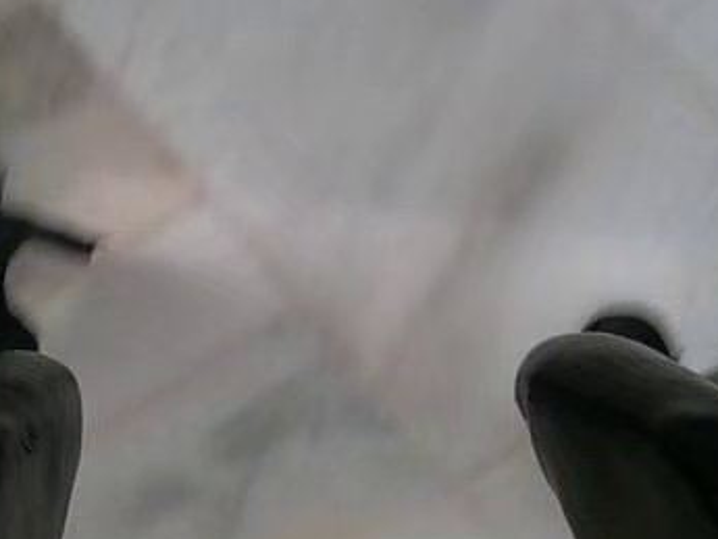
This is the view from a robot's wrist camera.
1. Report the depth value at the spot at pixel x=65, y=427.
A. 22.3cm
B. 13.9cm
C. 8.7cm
C
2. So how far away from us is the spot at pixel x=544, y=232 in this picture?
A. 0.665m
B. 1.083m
A
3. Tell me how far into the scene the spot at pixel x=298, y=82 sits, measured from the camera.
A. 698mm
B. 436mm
A
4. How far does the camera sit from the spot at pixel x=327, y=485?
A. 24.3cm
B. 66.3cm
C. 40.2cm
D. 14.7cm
B
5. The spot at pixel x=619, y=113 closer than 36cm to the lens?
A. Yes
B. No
B
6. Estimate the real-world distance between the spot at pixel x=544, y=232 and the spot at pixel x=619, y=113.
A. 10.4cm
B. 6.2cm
A
